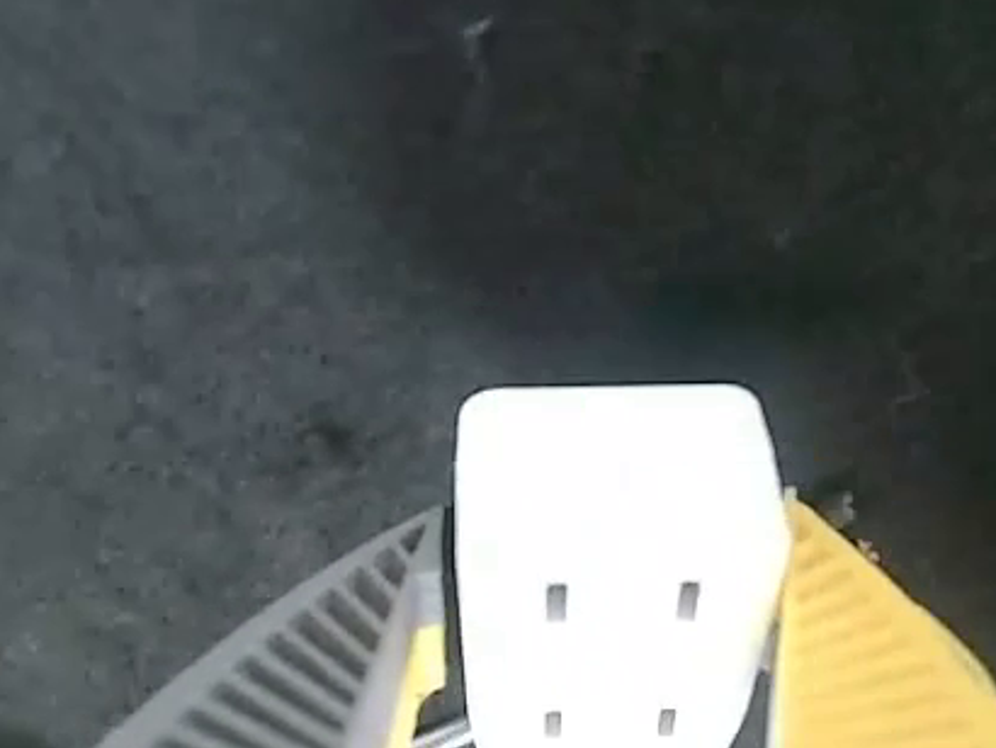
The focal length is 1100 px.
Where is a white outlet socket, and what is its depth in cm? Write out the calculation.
Pixel: (613, 613)
Edges: (457, 587), (778, 587)
Span in pixels = 778 - 457 = 321 px
Physical span ≈ 3.1 cm
Depth = focal length * physical span / span in pixels = 1100 * 3.1 / 321 = 10.6 cm
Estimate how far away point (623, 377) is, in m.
0.140
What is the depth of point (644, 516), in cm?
10.3
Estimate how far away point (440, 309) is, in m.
0.135
